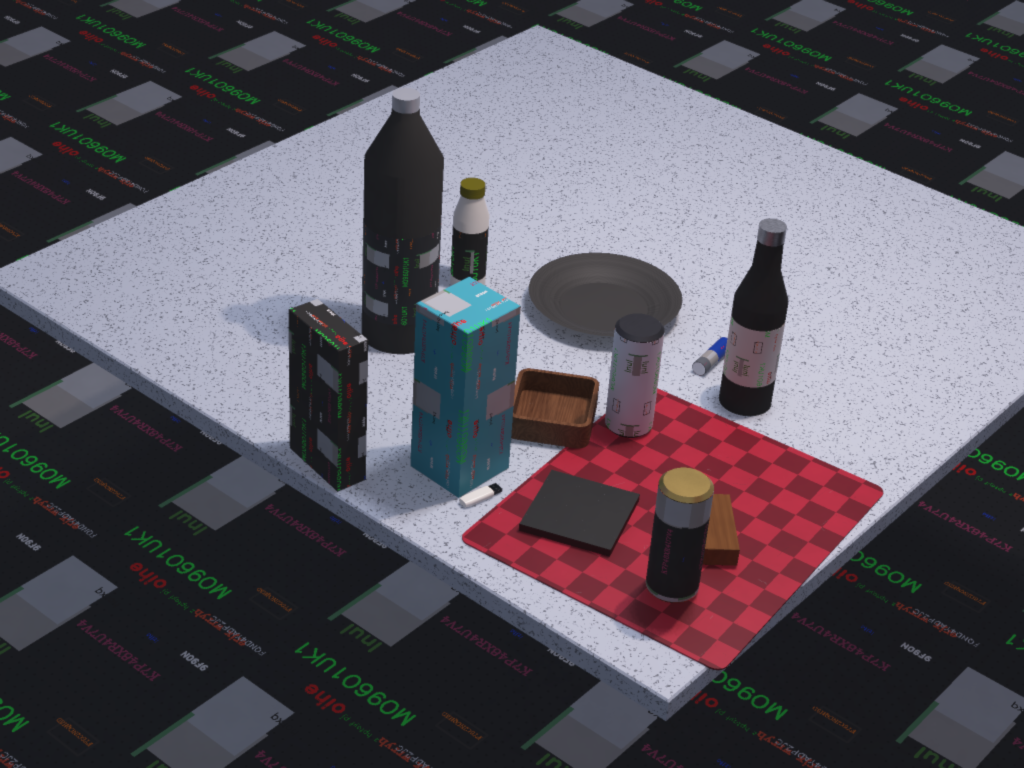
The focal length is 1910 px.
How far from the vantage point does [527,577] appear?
1902 millimetres

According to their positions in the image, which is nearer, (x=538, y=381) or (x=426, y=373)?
(x=426, y=373)

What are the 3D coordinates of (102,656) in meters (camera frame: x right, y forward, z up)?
(-0.609, 2.842, -0.405)

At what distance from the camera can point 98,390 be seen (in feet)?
11.100

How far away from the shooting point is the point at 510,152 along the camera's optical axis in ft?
8.582

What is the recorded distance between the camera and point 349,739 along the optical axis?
273.5cm

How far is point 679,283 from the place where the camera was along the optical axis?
236.7cm

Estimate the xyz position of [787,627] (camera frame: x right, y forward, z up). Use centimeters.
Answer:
(43.0, 298.4, -38.0)

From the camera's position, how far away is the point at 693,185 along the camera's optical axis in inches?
101.22

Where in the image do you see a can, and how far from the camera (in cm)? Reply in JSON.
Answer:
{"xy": [634, 375], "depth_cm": 204.4}

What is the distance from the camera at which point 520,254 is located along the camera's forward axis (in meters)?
2.400

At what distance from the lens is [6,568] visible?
2.988 metres

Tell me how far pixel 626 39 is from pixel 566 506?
9.485ft

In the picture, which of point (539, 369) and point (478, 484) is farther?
point (539, 369)

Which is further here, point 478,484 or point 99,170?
point 99,170

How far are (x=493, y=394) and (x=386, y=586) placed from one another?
3.633 ft

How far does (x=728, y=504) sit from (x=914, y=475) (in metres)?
0.236

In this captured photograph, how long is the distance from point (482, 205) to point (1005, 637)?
1247 mm
